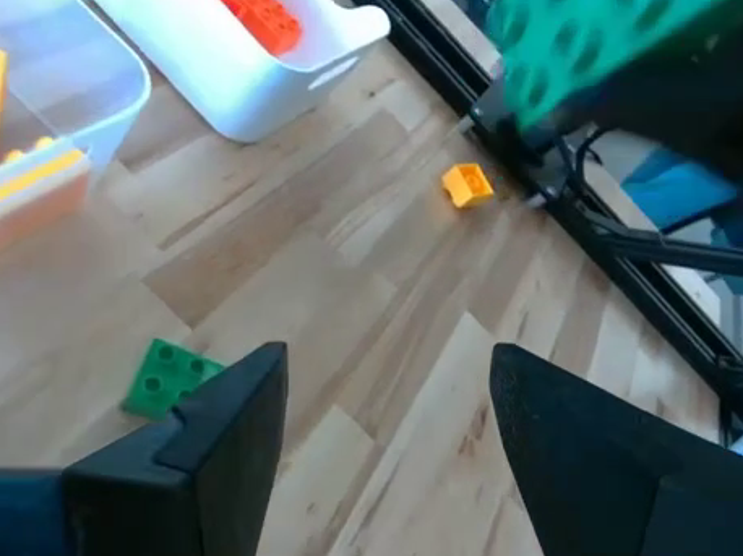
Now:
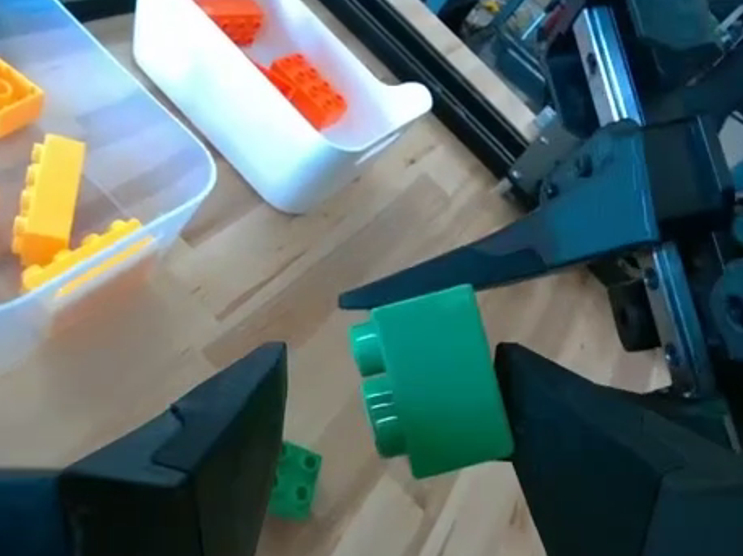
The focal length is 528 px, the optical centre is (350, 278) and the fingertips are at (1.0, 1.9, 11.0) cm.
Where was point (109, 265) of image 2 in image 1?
[32, 178]
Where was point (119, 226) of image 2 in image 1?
[45, 142]
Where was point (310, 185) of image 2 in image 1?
[261, 110]
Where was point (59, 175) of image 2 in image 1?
out of view
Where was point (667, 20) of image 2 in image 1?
out of view
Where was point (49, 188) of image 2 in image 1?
out of view
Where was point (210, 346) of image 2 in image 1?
[152, 274]
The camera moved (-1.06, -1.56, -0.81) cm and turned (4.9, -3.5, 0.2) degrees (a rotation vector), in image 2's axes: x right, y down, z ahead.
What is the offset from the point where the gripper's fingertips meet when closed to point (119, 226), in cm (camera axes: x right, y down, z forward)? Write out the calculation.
Match in image 1: (45, 142)
Lens distortion: small
With the camera's turn undone = (45, 142) rotated by (-4.9, 3.5, -0.2) degrees = (91, 194)
Parallax in y = 194 - 226 = -32 px
Pixels from centre = 194 - 278 = -84 px
Depth = (focal length * move down - pixels from centre * move ahead) / parallax = (528 * (-1.56) - (-84) * (-0.81)) / (-32) = (-823.68 - 68.04) / (-32) = -891.72 / (-32) = 27.9 cm
Right of the camera = (x - centre x) * depth / focal length = (119 - 350) * 27.9 / 528 = -12.2 cm
Down from the camera = (y - centre y) * depth / focal length = (226 - 278) * 27.9 / 528 = -2.7 cm
From the fingertips = (right, down, depth) - fingertips = (-12.2, -2.7, 27.9) - (1.0, 1.9, 11.0) = (-13.2, -4.6, 16.9) cm
Would the fingertips close on that exact spot? no
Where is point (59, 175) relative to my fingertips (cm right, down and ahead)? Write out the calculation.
Match in image 1: out of view, so can't triangulate
Depth ≈ 27.0 cm
Right of the camera ≈ -15.1 cm
Down from the camera ≈ -5.3 cm
From the fingertips = (right, down, depth) - fingertips = (-15.1, -5.3, 27.0) - (1.0, 1.9, 11.0) = (-16.1, -7.2, 16.0) cm
Would the fingertips close on that exact spot? no
